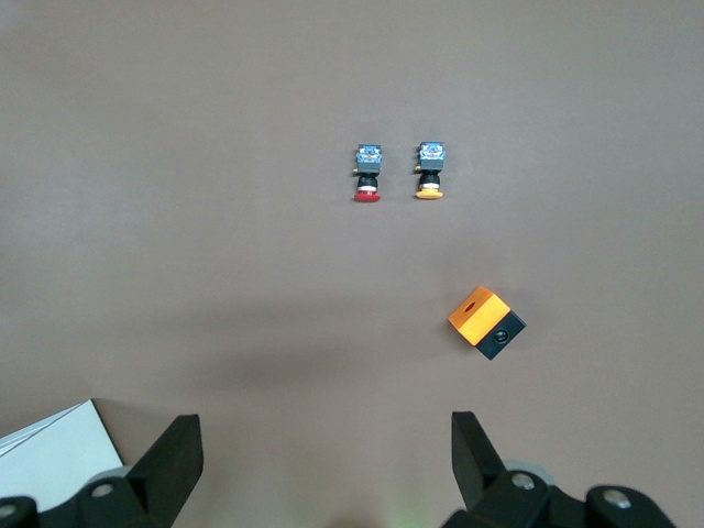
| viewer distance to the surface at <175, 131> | 63.9 centimetres |
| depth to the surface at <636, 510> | 9.1 centimetres |
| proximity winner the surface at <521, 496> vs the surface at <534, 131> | The surface at <521, 496> |
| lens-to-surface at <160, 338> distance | 67.5 centimetres |
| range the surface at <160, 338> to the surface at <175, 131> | 32.3 centimetres |
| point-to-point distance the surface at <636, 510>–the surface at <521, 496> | 2.3 centimetres |
